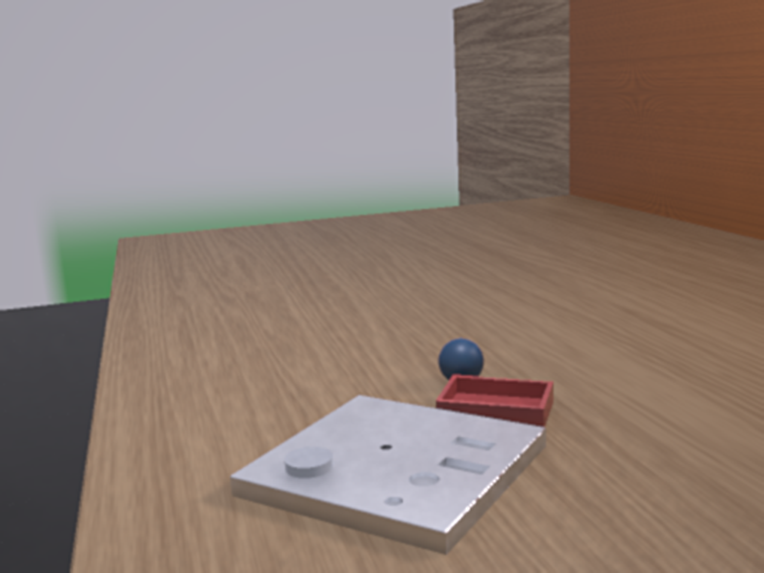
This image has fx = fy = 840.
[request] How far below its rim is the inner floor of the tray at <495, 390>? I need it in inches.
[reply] 0.6
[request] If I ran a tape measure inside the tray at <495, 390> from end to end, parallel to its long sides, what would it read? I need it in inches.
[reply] 3.0
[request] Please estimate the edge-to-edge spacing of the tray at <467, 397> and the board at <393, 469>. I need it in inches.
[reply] 0.3
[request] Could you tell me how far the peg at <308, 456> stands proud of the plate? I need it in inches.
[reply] 0.3
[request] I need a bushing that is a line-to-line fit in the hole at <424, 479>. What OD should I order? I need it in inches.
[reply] 0.8
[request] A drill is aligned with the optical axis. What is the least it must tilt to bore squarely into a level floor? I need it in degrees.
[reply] 76
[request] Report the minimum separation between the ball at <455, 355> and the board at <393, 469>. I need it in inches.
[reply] 2.8
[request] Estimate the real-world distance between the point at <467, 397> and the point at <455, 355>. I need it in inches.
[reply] 1.6
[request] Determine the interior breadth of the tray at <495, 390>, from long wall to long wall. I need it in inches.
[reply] 2.0
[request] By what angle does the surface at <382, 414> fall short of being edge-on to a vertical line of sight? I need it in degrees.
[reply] 90
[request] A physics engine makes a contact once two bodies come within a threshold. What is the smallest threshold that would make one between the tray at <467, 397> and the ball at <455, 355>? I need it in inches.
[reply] 0.4
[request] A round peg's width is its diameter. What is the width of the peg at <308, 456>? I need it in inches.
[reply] 1.3
